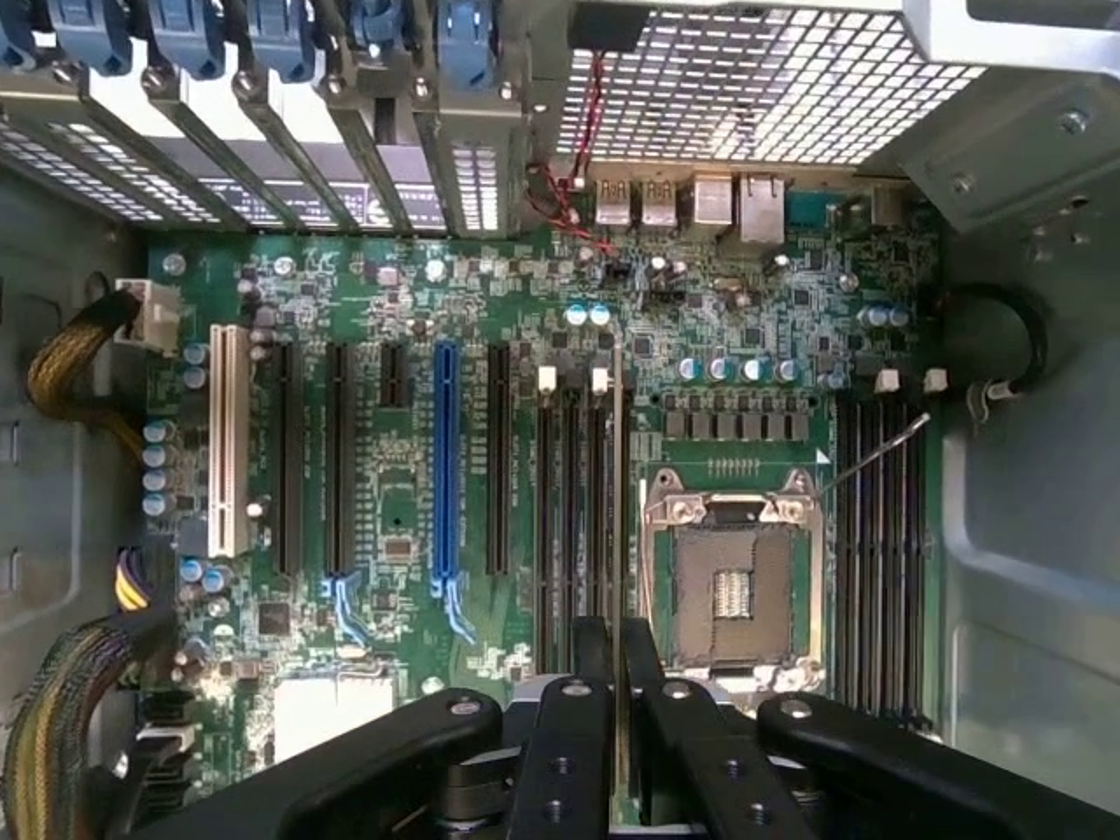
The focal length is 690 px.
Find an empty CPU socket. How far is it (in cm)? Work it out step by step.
Pixel: (735, 597)
Edges: (733, 529), (733, 665)
Apparent size = 665 - 529 = 136 px
Real size ≈ 5.6 cm
Depth = focal length · real size / apparent size = 690 · 5.6 / 136 = 28.4 cm
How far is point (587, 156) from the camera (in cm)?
24.0
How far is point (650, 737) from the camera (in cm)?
10.2
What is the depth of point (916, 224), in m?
0.289
